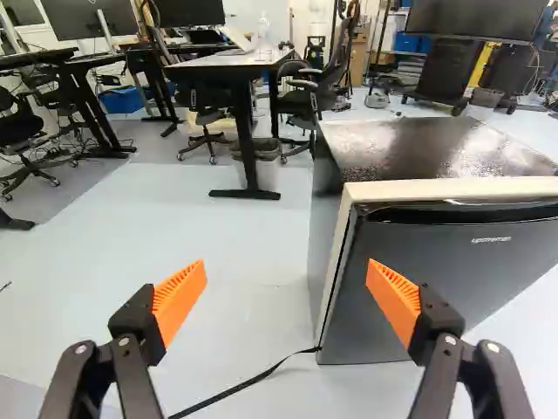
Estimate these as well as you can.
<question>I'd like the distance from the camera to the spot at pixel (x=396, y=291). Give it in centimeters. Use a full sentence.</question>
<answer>The spot at pixel (x=396, y=291) appears at a camera distance of 14 cm.</answer>
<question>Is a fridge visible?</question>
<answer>Yes</answer>
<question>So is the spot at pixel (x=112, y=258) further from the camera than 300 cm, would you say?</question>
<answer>No</answer>
